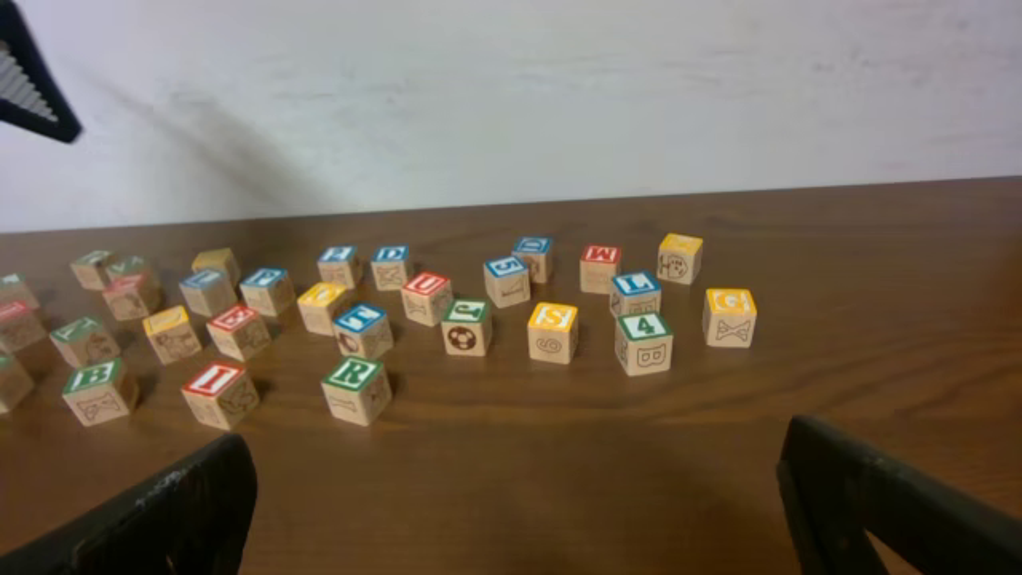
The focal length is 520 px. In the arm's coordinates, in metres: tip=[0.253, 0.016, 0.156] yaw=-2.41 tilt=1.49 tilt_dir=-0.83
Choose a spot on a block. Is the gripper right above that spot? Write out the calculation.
Block: at (356, 385)
Where the gripper would land: below the picture
Error right in the picture ≈ -0.103 m
Error up in the picture ≈ 0.183 m
Picture right, in the arm's axes = (cos(yaw), sin(yaw)) = (cos(-2.41), sin(-2.41)) = (-0.744, -0.668)
Picture up, in the arm's axes = (-sin(yaw), cos(yaw)) = (0.668, -0.744)
Move = error right * picture right + error up * picture up = -0.103 * (-0.744, -0.668) + 0.183 * (0.668, -0.744) = (0.199, -0.067) m
Target = tip + move = (0.253, 0.016) + (0.199, -0.067) = (0.452, -0.051) m
Distance to move = sqrt(0.199^2 + (-0.067)^2) = 0.210 m
Lined up (within 0.02 m)? 0.210 >= 0.02, so no
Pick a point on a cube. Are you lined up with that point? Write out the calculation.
Cube: at (554, 317)
Where the gripper would land: below the picture
Error right in the picture ≈ 0.023 m
Error up in the picture ≈ 0.240 m
Picture right, in the arm's axes = (cos(yaw), sin(yaw)) = (cos(-2.41), sin(-2.41)) = (-0.744, -0.668)
Picture up, in the arm's axes = (-sin(yaw), cos(yaw)) = (0.668, -0.744)
Move = error right * picture right + error up * picture up = 0.023 * (-0.744, -0.668) + 0.240 * (0.668, -0.744) = (0.143, -0.194) m
Target = tip + move = (0.253, 0.016) + (0.143, -0.194) = (0.396, -0.178) m
Distance to move = sqrt(0.143^2 + (-0.194)^2) = 0.241 m
Lined up (within 0.02 m)? 0.241 >= 0.02, so no
